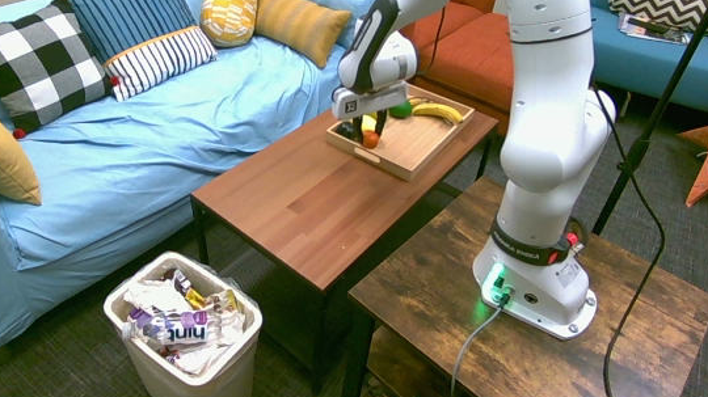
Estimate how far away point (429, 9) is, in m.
0.961
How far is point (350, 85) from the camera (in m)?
1.119
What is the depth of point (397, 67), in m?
1.111
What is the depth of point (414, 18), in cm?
97.5
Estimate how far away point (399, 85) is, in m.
1.301
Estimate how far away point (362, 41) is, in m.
1.053
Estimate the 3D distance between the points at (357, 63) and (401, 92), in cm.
27.3
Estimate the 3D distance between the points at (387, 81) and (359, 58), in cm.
9.1
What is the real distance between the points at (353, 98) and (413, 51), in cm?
20.7
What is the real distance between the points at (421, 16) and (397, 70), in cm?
16.4
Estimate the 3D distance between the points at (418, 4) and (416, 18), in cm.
3.4
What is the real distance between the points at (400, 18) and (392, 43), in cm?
15.4
